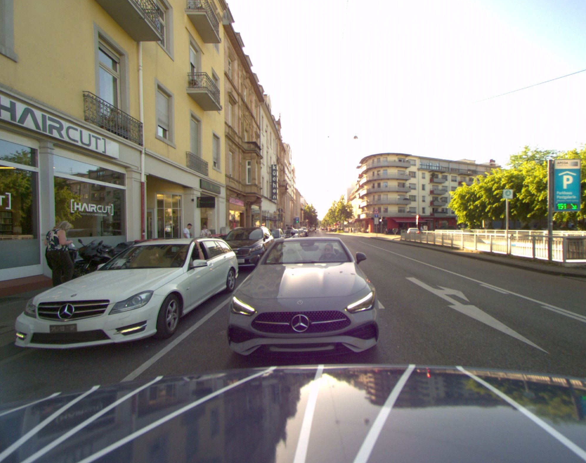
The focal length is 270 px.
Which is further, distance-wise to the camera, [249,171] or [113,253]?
[249,171]

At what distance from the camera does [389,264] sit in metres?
11.3

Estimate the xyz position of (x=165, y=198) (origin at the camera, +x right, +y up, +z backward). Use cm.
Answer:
(-735, 190, -1666)

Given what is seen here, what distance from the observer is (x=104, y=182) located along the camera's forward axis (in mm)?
12023

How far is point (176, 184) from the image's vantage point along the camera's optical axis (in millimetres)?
13309

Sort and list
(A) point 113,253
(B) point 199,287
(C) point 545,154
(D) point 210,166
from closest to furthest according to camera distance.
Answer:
(B) point 199,287 → (A) point 113,253 → (D) point 210,166 → (C) point 545,154

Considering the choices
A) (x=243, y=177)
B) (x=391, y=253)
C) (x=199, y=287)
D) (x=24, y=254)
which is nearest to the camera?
(x=199, y=287)

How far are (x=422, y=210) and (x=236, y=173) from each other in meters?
53.1

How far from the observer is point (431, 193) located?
6240 cm

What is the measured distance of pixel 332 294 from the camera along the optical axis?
3.22 meters

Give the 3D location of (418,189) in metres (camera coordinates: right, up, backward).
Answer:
(29.82, 9.92, -60.84)

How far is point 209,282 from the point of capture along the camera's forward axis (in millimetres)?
5626

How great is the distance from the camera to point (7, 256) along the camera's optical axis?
6720 mm

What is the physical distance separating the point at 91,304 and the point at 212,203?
11.9 m

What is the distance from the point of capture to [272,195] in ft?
120

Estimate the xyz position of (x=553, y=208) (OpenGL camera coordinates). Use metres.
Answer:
(9.89, 0.88, -9.18)

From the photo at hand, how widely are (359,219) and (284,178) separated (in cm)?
3097

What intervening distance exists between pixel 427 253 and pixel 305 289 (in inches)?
593

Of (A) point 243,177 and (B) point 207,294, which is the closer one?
(B) point 207,294

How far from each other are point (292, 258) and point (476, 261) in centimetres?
1131

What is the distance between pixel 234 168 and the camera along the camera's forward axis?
2189cm

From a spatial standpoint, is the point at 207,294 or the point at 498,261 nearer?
the point at 207,294

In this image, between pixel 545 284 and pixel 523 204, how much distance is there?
23178 millimetres
